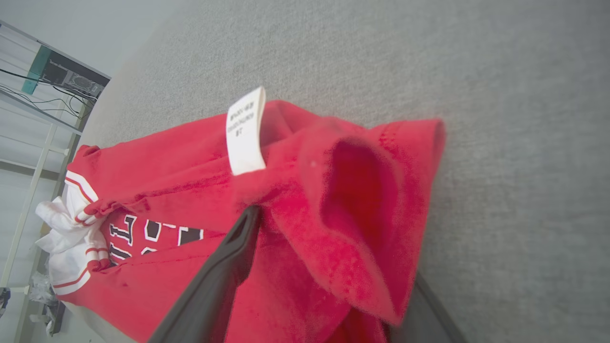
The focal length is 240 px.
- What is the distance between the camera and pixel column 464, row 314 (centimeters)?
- Somewhere near 7 centimetres.
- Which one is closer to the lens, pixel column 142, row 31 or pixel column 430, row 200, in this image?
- Pixel column 430, row 200 is the nearer one.
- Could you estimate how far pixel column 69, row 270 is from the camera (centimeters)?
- Around 23 centimetres.
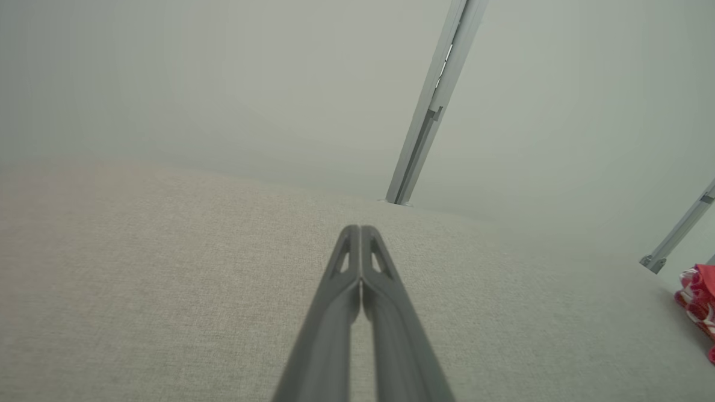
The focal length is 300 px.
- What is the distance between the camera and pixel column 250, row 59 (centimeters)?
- Somewhere near 59 centimetres.
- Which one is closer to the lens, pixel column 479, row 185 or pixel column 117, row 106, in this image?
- Pixel column 117, row 106 is the nearer one.
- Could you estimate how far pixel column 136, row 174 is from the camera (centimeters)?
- Around 37 centimetres.
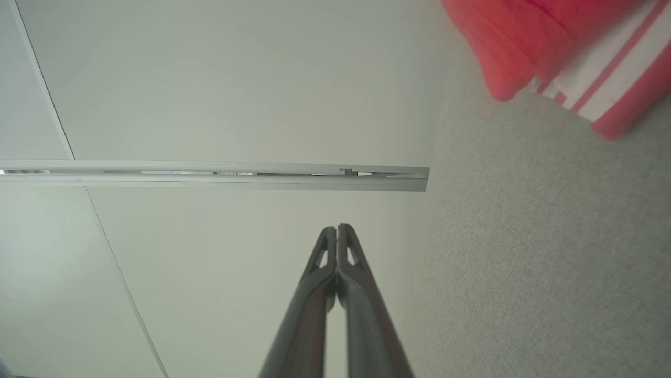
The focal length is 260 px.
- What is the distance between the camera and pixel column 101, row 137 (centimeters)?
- Somewhere near 52 centimetres.
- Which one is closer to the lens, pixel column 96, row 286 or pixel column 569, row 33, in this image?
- Pixel column 569, row 33 is the nearer one.
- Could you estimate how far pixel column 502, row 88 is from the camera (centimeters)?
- Around 14 centimetres.
